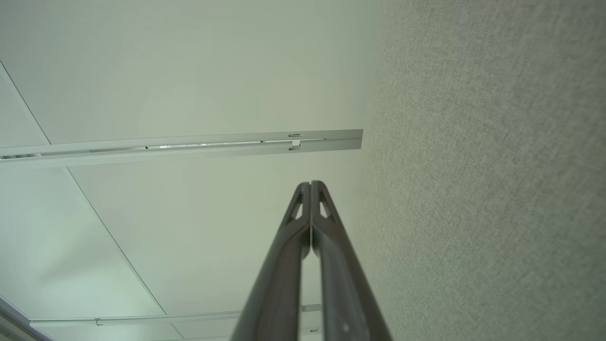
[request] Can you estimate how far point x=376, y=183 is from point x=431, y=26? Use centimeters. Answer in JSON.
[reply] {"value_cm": 20.1}
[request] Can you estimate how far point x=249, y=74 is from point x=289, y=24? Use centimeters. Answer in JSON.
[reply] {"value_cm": 16.4}
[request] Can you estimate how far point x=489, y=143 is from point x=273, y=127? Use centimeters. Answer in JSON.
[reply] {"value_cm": 63.7}
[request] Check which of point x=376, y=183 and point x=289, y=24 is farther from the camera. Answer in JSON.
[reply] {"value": "point x=289, y=24"}
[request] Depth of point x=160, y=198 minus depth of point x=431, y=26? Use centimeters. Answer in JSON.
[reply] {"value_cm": 67.4}
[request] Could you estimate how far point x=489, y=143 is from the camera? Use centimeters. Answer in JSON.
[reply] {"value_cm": 14.2}
